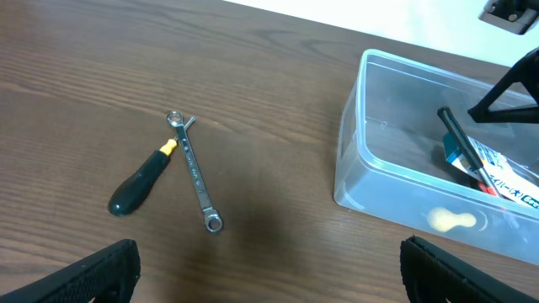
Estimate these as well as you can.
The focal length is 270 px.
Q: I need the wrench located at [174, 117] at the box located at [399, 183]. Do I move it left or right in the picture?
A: right
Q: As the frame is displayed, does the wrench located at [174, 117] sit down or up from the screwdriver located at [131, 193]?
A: up
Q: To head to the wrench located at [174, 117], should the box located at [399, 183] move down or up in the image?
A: up
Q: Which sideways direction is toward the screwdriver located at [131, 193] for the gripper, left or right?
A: left
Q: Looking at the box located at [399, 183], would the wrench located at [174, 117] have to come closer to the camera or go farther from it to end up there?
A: closer
